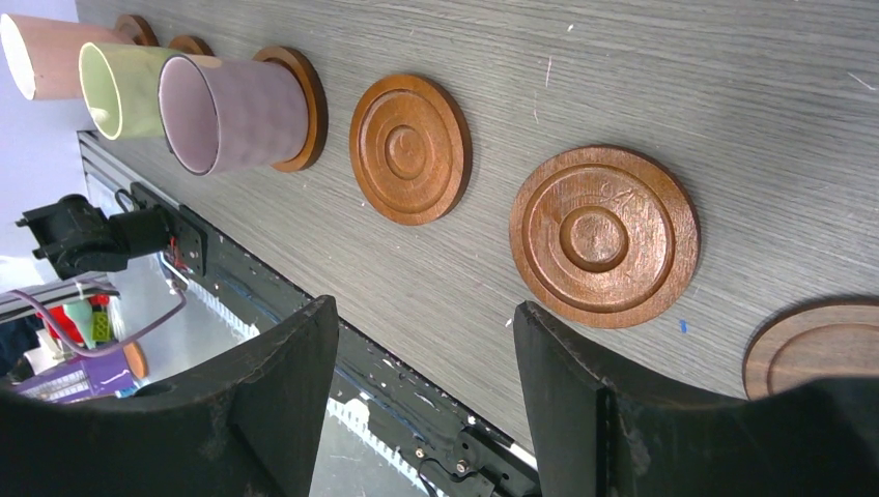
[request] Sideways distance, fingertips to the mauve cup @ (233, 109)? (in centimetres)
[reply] Something like 14.2 cm to the left.
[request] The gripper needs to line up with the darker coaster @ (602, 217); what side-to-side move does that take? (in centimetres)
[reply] 10.1 cm to the right or so.
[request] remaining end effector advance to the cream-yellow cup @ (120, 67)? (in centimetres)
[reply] It's 30.4 cm.
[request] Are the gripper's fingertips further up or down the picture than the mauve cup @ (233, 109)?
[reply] The gripper's fingertips are further down in the picture.
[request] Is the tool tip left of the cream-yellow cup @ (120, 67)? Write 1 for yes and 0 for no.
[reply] 0
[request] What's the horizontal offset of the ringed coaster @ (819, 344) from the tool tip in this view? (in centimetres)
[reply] It comes to 18.8 cm to the right.
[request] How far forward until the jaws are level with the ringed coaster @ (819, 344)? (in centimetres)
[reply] Approximately 2.0 cm.
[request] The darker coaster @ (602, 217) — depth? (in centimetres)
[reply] Maybe 25.8 cm.
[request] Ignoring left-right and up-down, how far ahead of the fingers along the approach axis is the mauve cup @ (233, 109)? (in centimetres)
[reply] 20.6 cm in the pointing direction.
